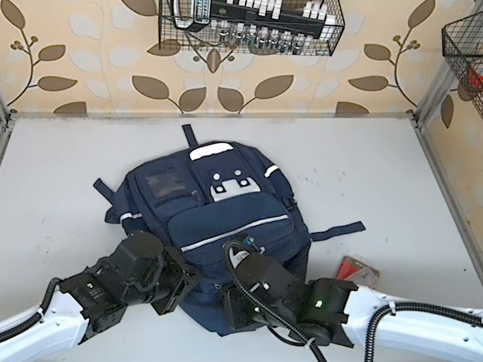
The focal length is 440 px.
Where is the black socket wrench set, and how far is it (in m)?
(247, 20), 0.873 m
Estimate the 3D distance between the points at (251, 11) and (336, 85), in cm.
44.6
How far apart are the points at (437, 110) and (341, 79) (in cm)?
29.1
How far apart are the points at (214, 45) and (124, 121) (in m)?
0.329
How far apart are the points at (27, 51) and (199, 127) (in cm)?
48.9
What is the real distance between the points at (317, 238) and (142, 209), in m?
0.397
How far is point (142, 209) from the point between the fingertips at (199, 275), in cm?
21.9
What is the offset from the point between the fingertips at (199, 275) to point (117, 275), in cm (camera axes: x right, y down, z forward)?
-12.5, -4.6, -18.0
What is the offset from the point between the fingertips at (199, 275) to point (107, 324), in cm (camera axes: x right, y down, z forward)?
-13.5, 1.7, -20.1
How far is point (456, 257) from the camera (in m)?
0.967
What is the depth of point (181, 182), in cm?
102.3
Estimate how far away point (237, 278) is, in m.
0.607
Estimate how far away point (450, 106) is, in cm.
116.1
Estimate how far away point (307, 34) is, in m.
0.875
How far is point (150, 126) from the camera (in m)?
1.216
